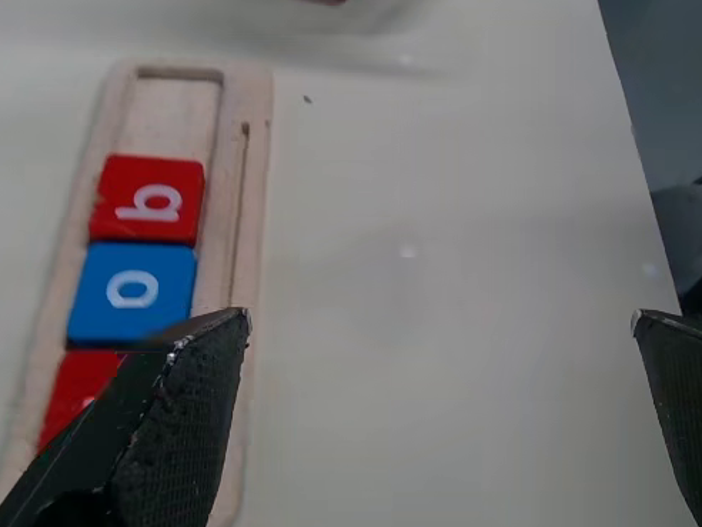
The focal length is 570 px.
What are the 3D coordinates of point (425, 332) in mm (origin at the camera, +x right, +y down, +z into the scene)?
(23, 21, 173)

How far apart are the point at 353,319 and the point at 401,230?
3.7 centimetres

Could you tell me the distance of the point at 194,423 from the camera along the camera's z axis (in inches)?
3.06

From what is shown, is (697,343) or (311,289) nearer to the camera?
(697,343)

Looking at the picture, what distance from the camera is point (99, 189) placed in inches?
7.08

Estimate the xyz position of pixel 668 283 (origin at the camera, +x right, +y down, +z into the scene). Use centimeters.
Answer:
(11.2, 0.7, 19.0)

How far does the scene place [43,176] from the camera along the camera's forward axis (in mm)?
189

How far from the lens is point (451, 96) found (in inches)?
8.90

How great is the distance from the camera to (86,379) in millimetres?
151

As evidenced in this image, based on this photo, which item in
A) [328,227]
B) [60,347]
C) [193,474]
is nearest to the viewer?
[193,474]

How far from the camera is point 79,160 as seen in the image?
0.19 m

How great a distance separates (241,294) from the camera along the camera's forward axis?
17.2 centimetres

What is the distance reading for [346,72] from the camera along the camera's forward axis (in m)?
0.23

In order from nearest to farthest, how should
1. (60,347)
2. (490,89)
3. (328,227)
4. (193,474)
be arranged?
(193,474) < (60,347) < (328,227) < (490,89)

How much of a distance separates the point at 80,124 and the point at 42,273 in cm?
5.8

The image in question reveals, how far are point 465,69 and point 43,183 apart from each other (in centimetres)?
16.3

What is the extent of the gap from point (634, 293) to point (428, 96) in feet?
0.36

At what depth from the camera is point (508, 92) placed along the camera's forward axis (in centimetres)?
23.1

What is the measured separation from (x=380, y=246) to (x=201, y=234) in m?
0.06

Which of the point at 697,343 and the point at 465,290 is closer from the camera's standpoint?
the point at 697,343

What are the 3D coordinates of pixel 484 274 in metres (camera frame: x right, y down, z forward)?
(0.044, 0.004, 0.185)

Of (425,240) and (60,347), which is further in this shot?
(425,240)
